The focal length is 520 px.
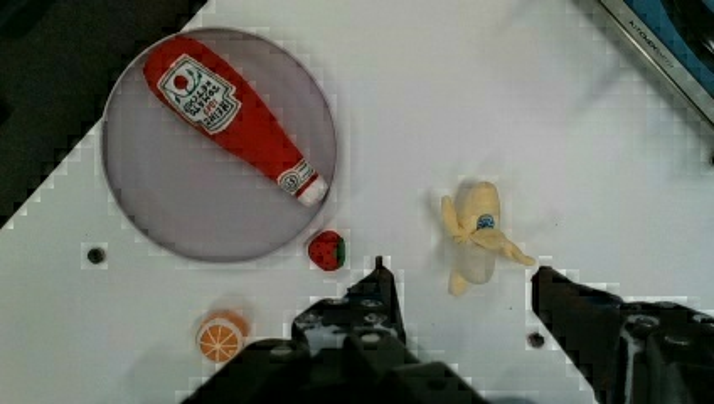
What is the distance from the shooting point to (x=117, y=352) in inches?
22.79

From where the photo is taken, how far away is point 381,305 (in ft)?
0.430

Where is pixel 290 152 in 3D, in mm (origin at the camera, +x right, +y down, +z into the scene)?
(-77, -47, 538)

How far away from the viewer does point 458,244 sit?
0.575 metres

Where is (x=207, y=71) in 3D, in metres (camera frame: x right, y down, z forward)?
(-0.157, -0.126, 0.520)

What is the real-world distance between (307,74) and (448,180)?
0.636ft

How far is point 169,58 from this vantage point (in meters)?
0.516

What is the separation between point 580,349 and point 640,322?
0.029 m

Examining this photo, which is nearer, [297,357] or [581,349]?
[297,357]

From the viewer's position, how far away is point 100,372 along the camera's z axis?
22.76 inches

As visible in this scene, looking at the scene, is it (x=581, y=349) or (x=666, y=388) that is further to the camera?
(x=581, y=349)

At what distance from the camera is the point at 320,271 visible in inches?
22.67

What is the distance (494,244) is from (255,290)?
0.881 ft

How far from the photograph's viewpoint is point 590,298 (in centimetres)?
14.5

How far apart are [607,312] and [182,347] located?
0.536m

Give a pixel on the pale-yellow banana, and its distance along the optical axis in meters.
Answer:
(474, 231), 0.569 meters

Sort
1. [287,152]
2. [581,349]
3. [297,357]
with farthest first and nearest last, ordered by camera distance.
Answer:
[287,152] > [581,349] > [297,357]

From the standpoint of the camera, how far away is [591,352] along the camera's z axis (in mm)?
142
